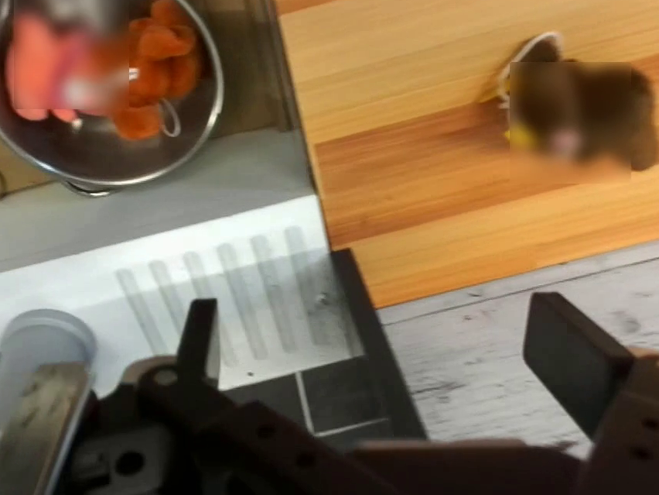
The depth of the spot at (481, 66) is 26.3 cm.
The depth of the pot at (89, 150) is 30.7 cm.
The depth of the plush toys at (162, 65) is 27.8 cm.
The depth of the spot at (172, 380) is 10.8 cm.
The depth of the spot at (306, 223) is 29.1 cm.
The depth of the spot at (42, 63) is 27.9 cm.
